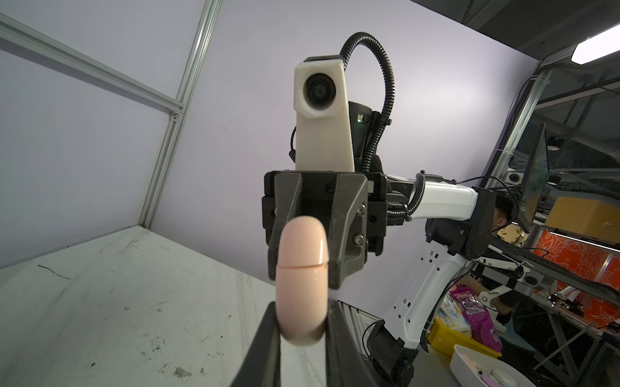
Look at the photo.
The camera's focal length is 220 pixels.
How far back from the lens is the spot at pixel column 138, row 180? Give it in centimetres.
Roughly 67.8 centimetres
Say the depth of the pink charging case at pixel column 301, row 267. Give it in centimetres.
Roughly 8.4 centimetres
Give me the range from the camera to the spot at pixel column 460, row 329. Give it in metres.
Roughly 0.725 metres
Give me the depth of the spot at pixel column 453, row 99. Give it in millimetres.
Roughly 700 millimetres
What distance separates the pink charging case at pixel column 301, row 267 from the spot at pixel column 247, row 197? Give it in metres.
Roughly 0.700 metres
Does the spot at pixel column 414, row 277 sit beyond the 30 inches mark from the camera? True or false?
False
